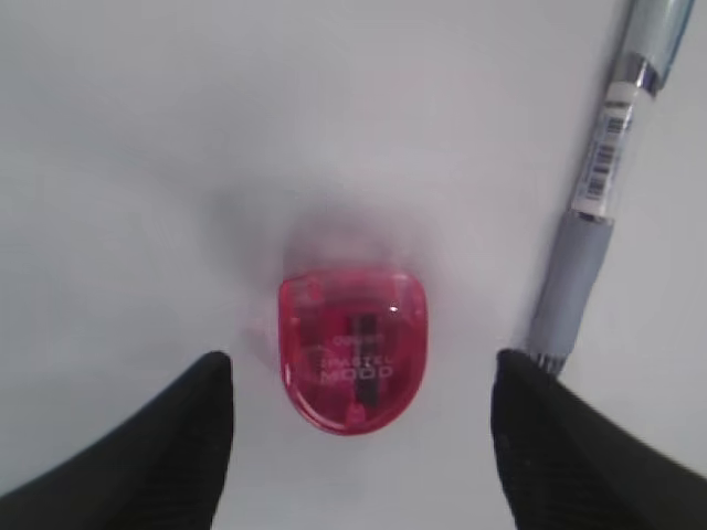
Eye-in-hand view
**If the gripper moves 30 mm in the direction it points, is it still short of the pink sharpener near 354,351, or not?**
no

